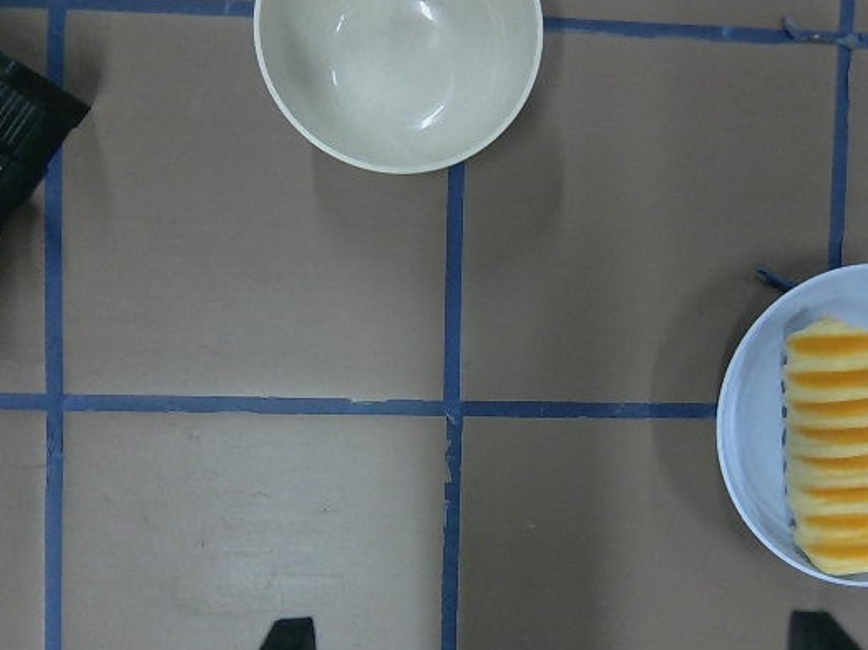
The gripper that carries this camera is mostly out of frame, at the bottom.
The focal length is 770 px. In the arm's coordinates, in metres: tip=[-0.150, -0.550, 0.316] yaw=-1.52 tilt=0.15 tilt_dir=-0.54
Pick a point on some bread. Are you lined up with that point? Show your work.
Bread: at (845, 446)
Spot straight below the gripper: (470, 450)
Error right in the picture ≈ 0.217 m
Error up in the picture ≈ 0.002 m
Picture right, in the arm's axes = (cos(yaw), sin(yaw)) = (cos(-1.52), sin(-1.52)) = (0.051, -0.999)
Picture up, in the arm's axes = (-sin(yaw), cos(yaw)) = (0.999, 0.051)
Move = error right × picture right + error up × picture up = 0.217 × (0.051, -0.999) + 0.002 × (0.999, 0.051) = (0.013, -0.217) m
New position = tip + move = (-0.150, -0.550) + (0.013, -0.217) = (-0.137, -0.767) m
Distance to move = √(0.013² + (-0.217)²) = 0.217 m
Lined up (within 0.02 m)? 0.217 ≥ 0.02, so no
